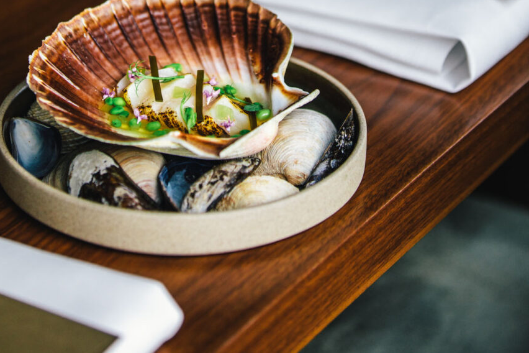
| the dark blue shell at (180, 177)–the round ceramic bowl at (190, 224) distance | 1.4in. |
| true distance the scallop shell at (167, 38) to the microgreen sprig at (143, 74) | 1.6in. |
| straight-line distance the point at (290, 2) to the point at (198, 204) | 8.4in. |
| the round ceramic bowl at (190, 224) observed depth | 21.9in. |
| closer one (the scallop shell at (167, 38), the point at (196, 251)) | The point at (196, 251). |
